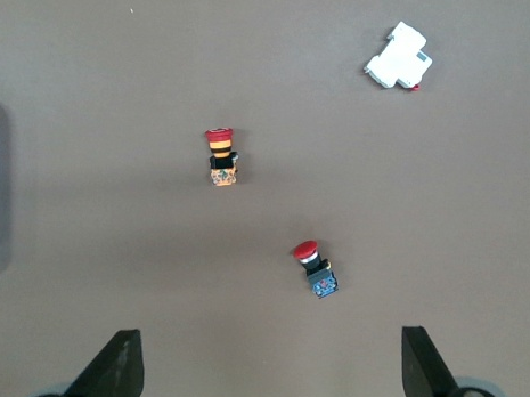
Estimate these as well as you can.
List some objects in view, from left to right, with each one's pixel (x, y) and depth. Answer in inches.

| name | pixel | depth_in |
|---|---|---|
| toy figure with red hat | [222, 161] | 24.1 |
| toy figure with red hat | [321, 281] | 25.0 |
| white toy car | [402, 62] | 22.8 |

